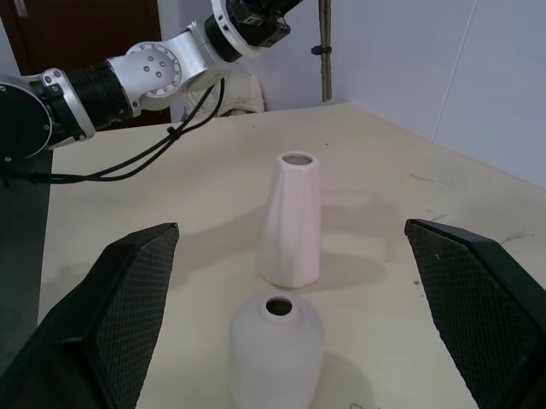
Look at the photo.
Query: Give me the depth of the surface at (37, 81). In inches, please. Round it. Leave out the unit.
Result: 11
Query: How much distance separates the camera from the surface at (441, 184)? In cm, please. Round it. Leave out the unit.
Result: 61
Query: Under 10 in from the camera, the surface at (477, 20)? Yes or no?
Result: no
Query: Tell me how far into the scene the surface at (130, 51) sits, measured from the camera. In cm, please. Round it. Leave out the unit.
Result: 32
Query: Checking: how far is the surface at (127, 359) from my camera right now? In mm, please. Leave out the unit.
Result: 66
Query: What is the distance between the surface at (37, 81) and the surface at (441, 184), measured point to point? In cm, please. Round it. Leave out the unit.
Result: 61
